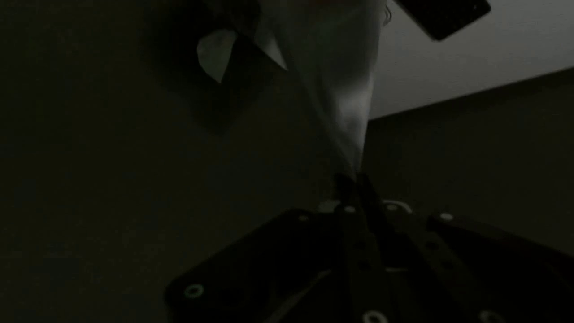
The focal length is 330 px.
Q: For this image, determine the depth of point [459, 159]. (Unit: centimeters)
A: 110.4 centimeters
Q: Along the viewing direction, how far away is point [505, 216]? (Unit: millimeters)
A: 976 millimeters
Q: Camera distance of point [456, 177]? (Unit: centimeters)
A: 109.2 centimeters
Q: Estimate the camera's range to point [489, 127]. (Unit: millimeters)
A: 1080 millimeters
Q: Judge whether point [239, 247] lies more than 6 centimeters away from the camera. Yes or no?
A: yes
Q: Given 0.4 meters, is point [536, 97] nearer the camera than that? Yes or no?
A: no
